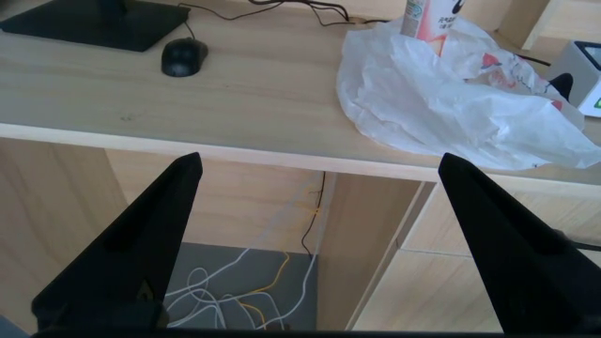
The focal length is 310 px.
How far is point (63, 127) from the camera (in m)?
0.309
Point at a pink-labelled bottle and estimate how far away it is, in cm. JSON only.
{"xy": [427, 17], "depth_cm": 34.5}
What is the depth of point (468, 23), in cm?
45.1
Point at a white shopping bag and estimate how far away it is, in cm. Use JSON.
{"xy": [451, 89], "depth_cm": 25.5}
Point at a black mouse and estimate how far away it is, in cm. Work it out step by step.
Position in the image: (183, 57)
Endpoints: (161, 57), (205, 57)
Apparent span = 205 - 161 = 44 px
Real span: about 5.6 cm
Depth = focal length * real span / apparent span = 310 * 5.6 / 44 = 39.5 cm
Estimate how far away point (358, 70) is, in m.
0.369
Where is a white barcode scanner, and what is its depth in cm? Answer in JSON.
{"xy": [586, 80], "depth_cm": 41.3}
